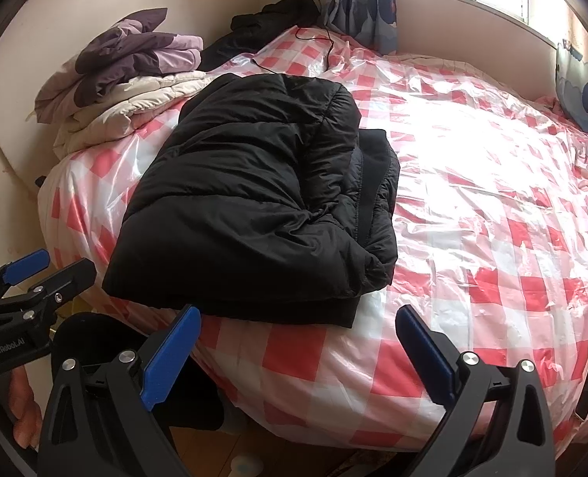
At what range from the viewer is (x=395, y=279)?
0.847 ft

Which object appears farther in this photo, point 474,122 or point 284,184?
point 474,122

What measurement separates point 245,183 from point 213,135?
7.3 centimetres

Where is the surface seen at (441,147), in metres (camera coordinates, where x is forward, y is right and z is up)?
(0.424, 0.324, 0.201)

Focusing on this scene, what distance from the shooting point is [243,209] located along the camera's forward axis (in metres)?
0.17

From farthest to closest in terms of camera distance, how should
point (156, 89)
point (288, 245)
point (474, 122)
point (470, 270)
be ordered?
1. point (474, 122)
2. point (156, 89)
3. point (470, 270)
4. point (288, 245)

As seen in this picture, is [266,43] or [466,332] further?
[266,43]

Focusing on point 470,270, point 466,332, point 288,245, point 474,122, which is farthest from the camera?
point 474,122

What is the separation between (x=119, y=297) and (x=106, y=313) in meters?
0.21

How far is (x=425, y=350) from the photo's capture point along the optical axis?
78 mm

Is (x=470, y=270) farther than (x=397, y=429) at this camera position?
Yes

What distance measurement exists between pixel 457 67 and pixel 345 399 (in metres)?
1.21

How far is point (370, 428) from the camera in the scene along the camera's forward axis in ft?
0.60

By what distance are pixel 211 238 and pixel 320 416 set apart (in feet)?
0.69

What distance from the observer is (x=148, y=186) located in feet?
0.66

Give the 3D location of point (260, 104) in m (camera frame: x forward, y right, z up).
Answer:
(0.238, -0.037, 0.152)

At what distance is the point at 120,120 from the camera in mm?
297

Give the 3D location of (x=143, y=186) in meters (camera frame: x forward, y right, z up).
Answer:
(0.209, -0.157, 0.055)

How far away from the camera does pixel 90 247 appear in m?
0.27

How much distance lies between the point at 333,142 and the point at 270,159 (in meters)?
0.07

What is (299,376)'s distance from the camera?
0.21m

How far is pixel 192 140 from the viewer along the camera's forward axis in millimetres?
229

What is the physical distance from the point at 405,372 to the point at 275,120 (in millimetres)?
294
